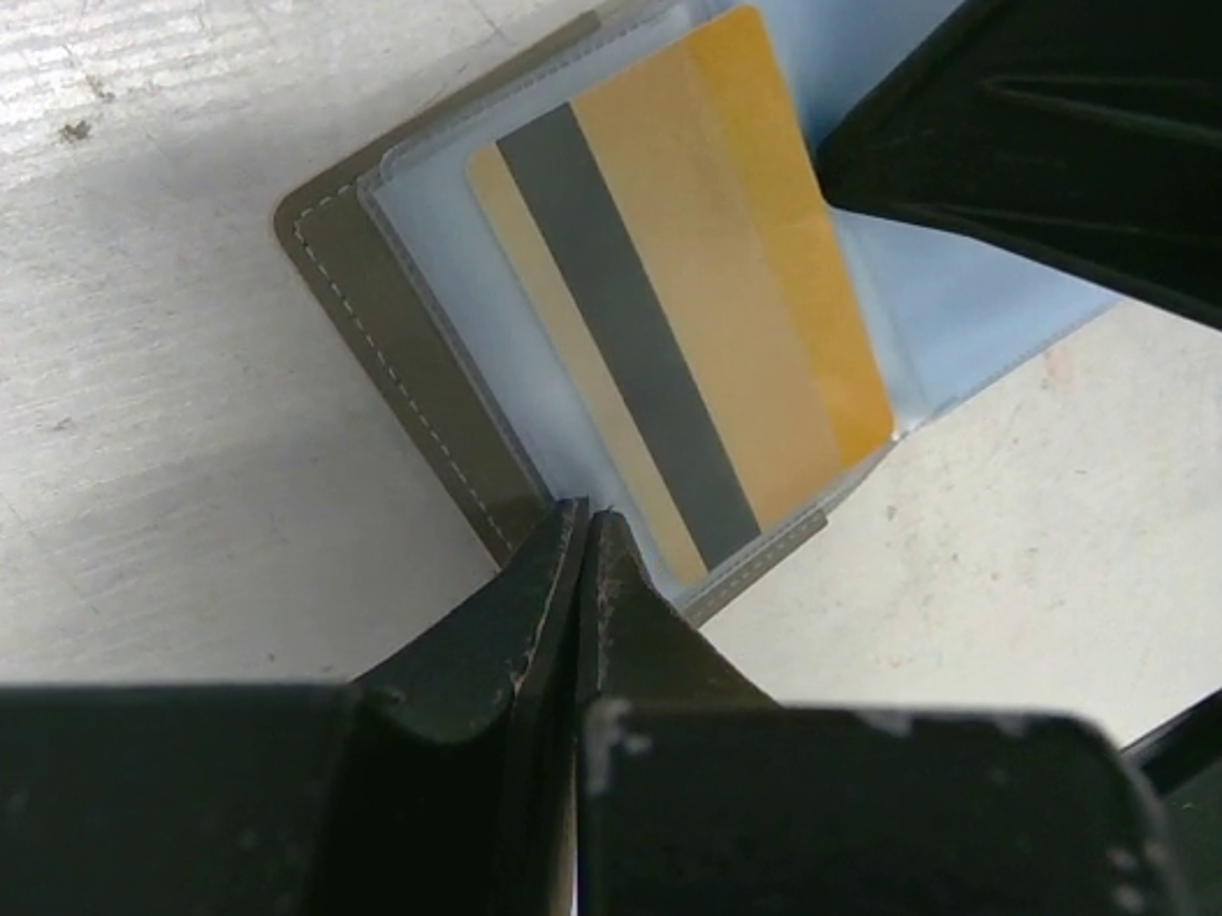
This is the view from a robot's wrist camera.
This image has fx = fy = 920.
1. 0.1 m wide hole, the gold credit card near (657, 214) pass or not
Yep.
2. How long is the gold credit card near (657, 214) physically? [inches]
3.2 in.
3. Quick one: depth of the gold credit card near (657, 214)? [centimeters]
14.4 cm.
